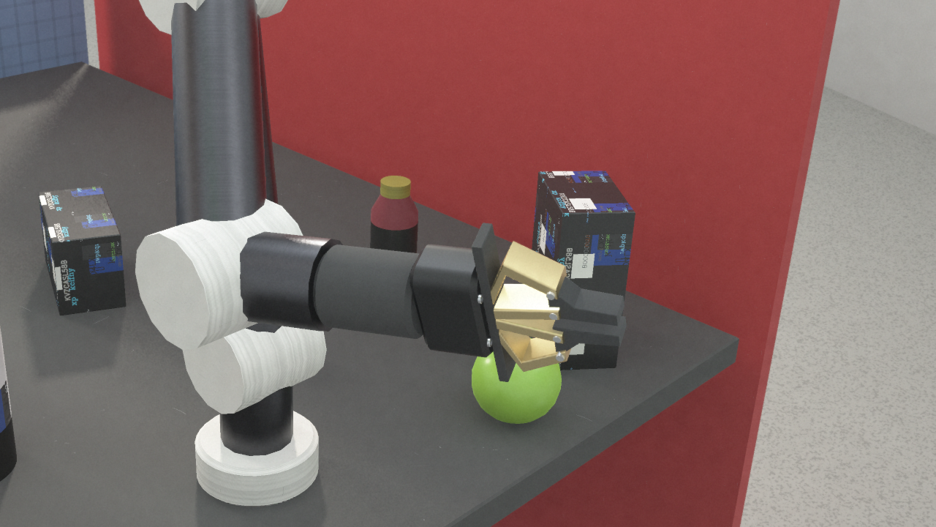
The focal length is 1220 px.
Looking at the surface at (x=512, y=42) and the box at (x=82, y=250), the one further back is the surface at (x=512, y=42).
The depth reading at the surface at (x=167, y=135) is 159 cm.
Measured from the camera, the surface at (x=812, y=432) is 277 cm away.
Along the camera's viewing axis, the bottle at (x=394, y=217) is 121 cm out.
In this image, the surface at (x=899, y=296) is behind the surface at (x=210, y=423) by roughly 248 cm.
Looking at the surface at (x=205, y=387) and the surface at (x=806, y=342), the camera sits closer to the surface at (x=205, y=387).
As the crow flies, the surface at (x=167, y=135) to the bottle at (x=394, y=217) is 51 cm.
